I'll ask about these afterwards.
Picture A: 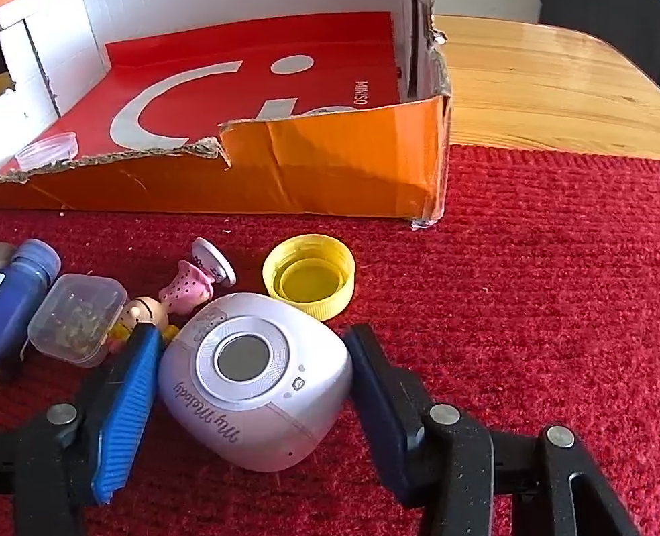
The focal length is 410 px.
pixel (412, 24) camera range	206 mm
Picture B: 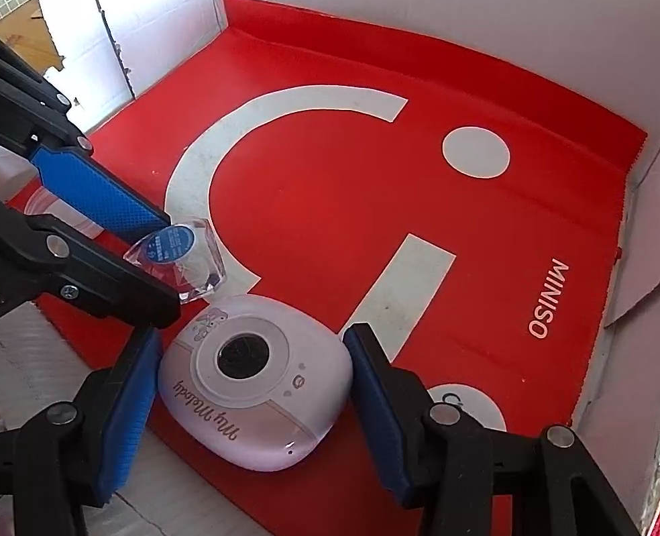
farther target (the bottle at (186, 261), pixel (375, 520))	the bottle at (186, 261)
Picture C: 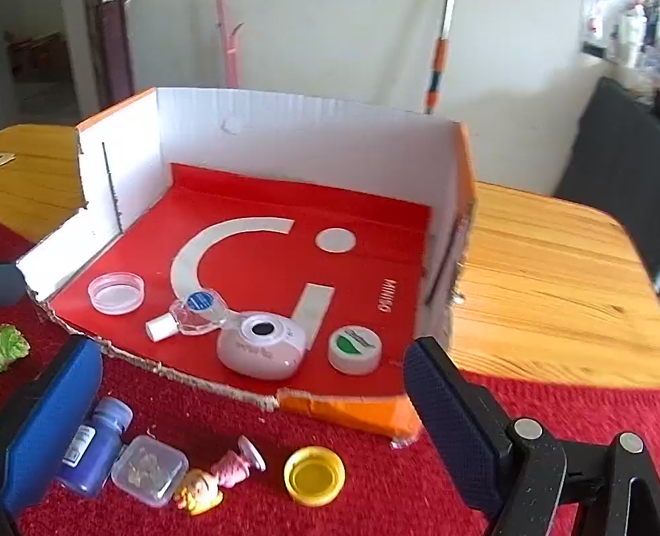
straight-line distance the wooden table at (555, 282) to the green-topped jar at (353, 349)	224 mm
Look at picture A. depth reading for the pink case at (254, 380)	97 mm
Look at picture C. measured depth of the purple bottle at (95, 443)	174 mm
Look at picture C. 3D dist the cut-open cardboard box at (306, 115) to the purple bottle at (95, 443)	290 mm
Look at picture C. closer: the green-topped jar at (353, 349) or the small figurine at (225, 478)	the small figurine
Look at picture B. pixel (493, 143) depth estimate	177 mm
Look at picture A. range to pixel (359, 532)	92 mm
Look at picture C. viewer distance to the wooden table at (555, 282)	345 mm
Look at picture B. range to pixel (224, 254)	152 mm
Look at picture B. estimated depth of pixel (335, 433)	115 mm
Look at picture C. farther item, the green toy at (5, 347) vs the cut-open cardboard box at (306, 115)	the cut-open cardboard box
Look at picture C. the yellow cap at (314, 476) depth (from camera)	200 mm
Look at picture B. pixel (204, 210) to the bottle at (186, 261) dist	42 mm
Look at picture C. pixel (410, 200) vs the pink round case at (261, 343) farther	pixel (410, 200)
